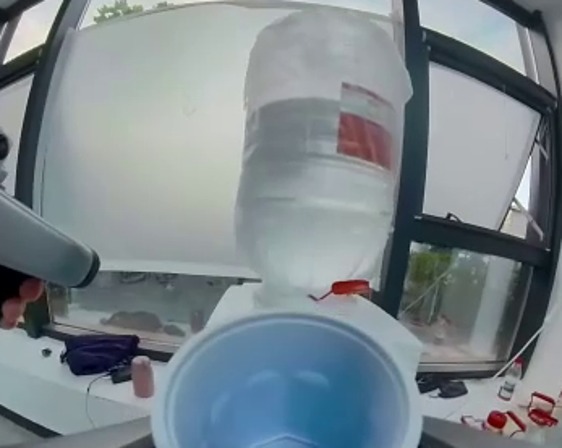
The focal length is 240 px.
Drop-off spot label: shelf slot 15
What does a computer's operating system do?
It manages the hardware and lets other programs run.
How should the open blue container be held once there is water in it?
Upright and steady, without tilting.
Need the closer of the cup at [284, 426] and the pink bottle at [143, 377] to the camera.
The cup is nearer.
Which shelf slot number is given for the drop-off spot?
Slot 15.
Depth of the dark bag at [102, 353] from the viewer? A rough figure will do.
The depth is 740 mm.
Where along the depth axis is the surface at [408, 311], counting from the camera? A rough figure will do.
Roughly 1092 mm.
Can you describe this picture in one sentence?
A blue cup is held in front of a water dispenser with a large clear jug on top, near windows with white blinds and a ledge with assorted items on it.
